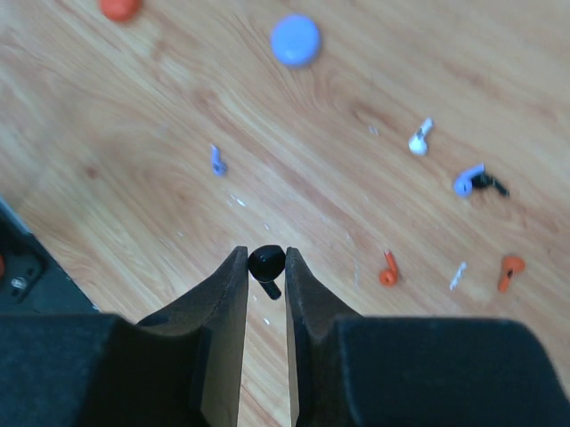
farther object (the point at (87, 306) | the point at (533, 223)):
The point at (87, 306)
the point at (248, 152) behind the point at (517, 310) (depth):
7 centimetres
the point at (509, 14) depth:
31 centimetres
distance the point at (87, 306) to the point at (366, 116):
38 centimetres
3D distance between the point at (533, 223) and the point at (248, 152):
27 centimetres
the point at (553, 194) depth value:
30 centimetres
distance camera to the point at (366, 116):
34 centimetres
